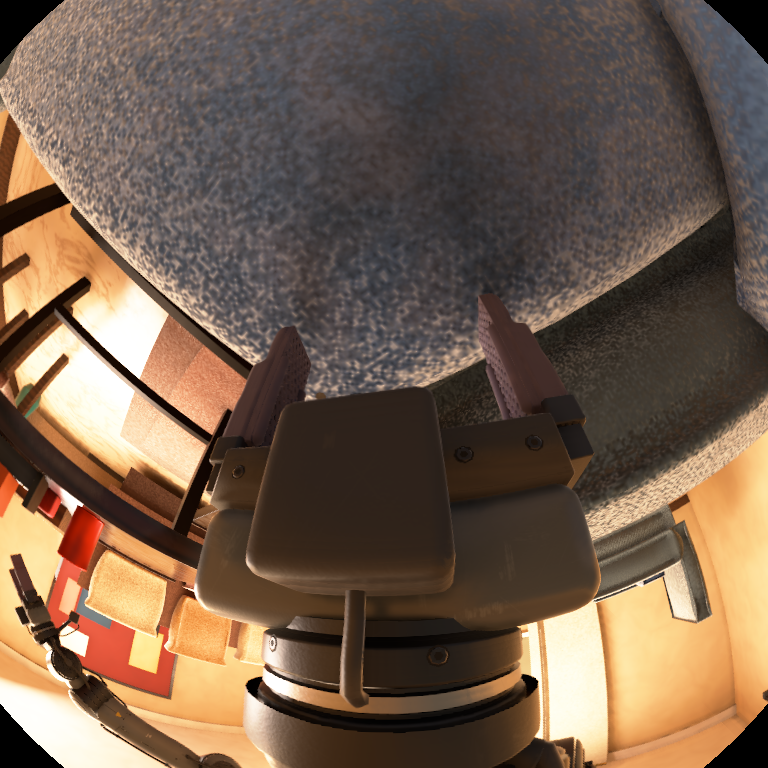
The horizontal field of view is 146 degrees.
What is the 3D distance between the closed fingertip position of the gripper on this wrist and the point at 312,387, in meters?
0.078

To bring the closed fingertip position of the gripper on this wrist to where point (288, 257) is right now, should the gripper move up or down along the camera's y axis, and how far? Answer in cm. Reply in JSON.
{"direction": "up", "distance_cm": 3.9}

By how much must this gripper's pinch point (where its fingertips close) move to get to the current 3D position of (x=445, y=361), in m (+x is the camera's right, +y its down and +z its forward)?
(0.037, 0.014, 0.034)

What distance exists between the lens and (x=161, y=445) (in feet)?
5.230

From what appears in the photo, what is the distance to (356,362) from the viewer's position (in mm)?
190

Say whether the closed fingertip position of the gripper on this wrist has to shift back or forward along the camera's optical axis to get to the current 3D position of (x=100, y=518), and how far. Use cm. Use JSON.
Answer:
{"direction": "forward", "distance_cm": 14.4}

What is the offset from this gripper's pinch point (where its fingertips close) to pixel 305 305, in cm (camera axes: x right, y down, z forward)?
(-4.7, -1.7, 0.8)

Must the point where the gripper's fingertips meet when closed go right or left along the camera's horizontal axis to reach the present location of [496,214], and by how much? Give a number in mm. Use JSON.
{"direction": "right", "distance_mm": 53}

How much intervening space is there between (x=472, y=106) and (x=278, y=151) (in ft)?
0.303

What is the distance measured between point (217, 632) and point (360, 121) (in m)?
3.410

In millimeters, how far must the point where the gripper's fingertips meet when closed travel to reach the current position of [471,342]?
56

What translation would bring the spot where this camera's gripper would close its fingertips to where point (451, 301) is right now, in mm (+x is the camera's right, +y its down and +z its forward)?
(35, -17, 3)

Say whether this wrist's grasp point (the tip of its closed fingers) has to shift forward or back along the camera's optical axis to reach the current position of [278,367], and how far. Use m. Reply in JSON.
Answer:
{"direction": "back", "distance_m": 0.029}

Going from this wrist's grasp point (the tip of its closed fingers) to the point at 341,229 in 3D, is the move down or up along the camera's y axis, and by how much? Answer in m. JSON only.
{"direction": "up", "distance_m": 0.049}

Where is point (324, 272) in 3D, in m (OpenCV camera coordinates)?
(-0.032, -0.059, 0.151)

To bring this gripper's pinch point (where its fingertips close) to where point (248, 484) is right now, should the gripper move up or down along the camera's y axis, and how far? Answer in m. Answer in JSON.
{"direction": "down", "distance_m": 0.055}

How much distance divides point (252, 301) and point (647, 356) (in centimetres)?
30.0

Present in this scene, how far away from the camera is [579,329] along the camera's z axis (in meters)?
0.275

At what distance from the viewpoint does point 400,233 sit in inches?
5.34

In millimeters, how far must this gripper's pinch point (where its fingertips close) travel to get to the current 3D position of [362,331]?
24
